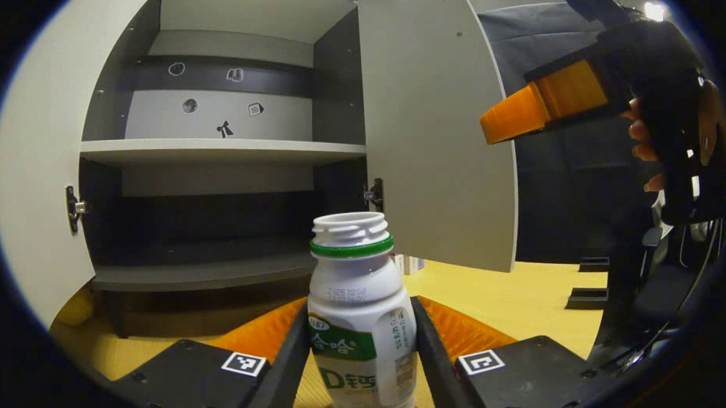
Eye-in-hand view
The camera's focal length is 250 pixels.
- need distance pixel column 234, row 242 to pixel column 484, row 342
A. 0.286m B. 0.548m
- B
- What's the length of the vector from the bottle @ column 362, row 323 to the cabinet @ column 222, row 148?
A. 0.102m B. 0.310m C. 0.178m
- B
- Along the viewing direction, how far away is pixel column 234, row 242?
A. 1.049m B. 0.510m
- B
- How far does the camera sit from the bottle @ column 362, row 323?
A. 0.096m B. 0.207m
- A
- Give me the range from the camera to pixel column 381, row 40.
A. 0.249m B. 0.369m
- B
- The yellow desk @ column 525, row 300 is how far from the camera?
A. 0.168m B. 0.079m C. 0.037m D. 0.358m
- D
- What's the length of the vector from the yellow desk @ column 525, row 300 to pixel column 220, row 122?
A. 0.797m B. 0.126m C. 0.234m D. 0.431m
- A
